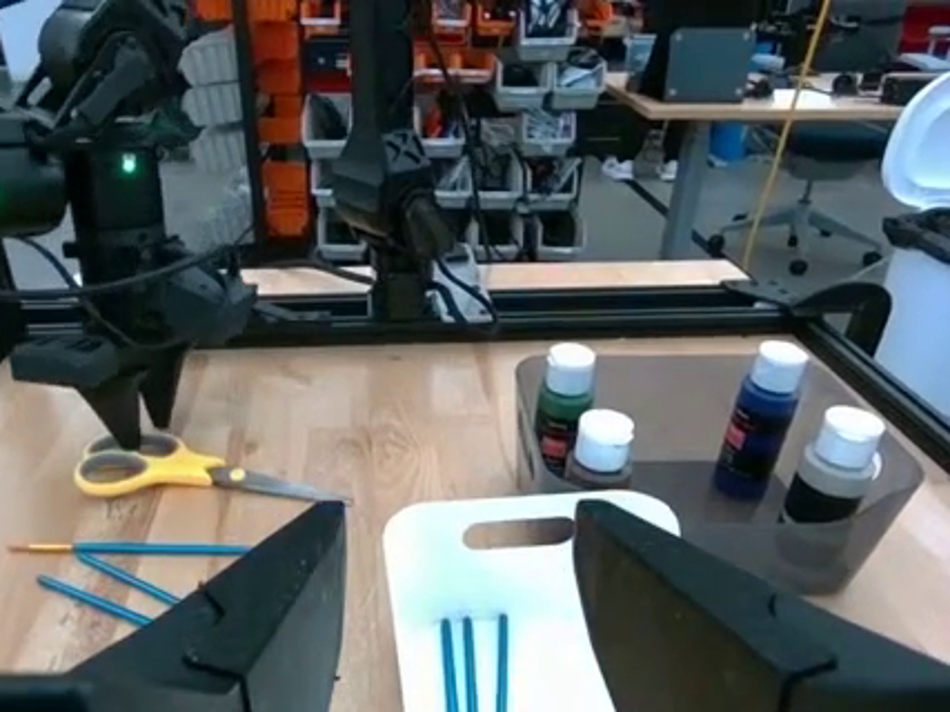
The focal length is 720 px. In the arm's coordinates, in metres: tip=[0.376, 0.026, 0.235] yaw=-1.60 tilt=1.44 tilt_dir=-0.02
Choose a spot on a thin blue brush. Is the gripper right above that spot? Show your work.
Thin blue brush: pixel (52, 586)
Going straight down, the gripper lands: below the picture
Gap right in the picture ≈ -0.211 m
Gap up in the picture ≈ 0.221 m
Picture right, in the arm's axes = (cos(yaw), sin(yaw)) = (cos(-1.60), sin(-1.60)) = (-0.029, -1.000)
Picture up, in the arm's axes = (-sin(yaw), cos(yaw)) = (1.000, -0.029)
Move = gap right · picture right + gap up · picture up = -0.211 · (-0.029, -1.000) + 0.221 · (1.000, -0.029) = (0.227, 0.205) m
New position = tip + move = (0.376, 0.026) + (0.227, 0.205) = (0.603, 0.231) m
Distance to move = √(0.227² + 0.205²) = 0.306 m
Lined up (within 0.02 m)? 0.306 ≥ 0.02, so no
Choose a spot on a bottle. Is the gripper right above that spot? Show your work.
Bottle: pixel (768, 399)
Going straight down, the gripper lands: below the picture
Gap right in the picture ≈ 0.214 m
Gap up in the picture ≈ 0.296 m
Picture right, in the arm's axes = (cos(yaw), sin(yaw)) = (cos(-1.60), sin(-1.60)) = (-0.029, -1.000)
Picture up, in the arm's axes = (-sin(yaw), cos(yaw)) = (1.000, -0.029)
Move = gap right · picture right + gap up · picture up = 0.214 · (-0.029, -1.000) + 0.296 · (1.000, -0.029) = (0.290, -0.223) m
New position = tip + move = (0.376, 0.026) + (0.290, -0.223) = (0.666, -0.197) m
Distance to move = √(0.290² + (-0.223)²) = 0.366 m
Lined up (within 0.02 m)? 0.366 ≥ 0.02, so no
